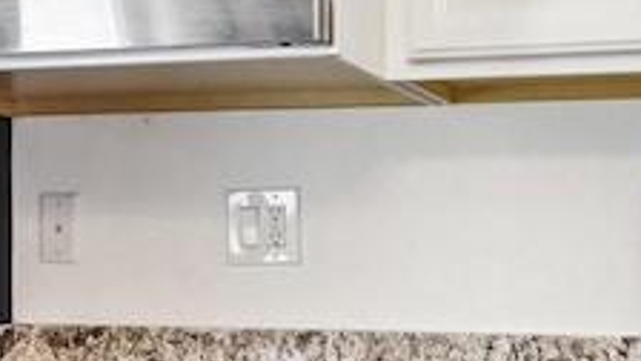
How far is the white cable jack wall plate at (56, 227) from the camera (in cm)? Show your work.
Opposite edges: (57, 191), (56, 264)
Actual size ≈ 12.0 cm
Size in the image = sqrt((57 - 56)^2 + (264 - 191)^2) = 73 px
Focal length ≈ 1180 px
Depth = focal length * actual size / size in the image = 1180 * 12.0 / 73 = 194.0 cm
